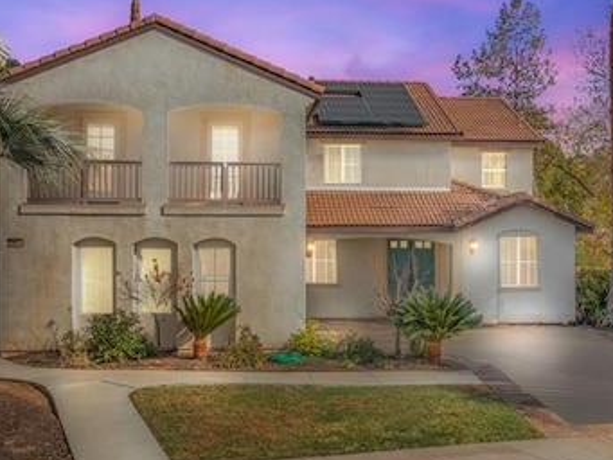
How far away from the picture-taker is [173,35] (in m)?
19.8

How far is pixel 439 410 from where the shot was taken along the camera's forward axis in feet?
44.6

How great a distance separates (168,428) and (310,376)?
4.62 meters

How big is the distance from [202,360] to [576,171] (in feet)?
106

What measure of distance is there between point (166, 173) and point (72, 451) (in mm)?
9468

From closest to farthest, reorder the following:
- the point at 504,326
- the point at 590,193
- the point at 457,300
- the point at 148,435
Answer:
the point at 148,435 < the point at 457,300 < the point at 504,326 < the point at 590,193

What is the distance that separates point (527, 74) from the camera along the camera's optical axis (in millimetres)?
49441

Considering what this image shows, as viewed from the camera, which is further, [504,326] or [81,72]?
[504,326]

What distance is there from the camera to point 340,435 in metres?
12.1

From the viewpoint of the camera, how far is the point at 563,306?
25.8m

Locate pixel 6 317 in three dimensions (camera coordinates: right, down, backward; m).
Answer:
(-6.22, 1.81, -19.37)

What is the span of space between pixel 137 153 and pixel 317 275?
732 centimetres

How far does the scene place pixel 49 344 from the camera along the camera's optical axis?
1935 centimetres

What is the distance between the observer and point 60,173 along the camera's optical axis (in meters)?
18.1

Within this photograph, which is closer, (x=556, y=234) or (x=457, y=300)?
(x=457, y=300)

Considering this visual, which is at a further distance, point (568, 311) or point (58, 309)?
point (568, 311)

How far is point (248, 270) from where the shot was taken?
19.8 m

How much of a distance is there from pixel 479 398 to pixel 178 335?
7399 millimetres

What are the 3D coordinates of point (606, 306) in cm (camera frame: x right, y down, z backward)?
(859, 219, -2604)

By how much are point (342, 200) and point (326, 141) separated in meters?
1.88

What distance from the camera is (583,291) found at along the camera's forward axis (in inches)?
1064

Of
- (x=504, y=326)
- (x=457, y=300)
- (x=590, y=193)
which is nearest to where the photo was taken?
(x=457, y=300)

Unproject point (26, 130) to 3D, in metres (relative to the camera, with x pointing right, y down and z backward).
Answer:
(-4.65, -1.65, -15.58)
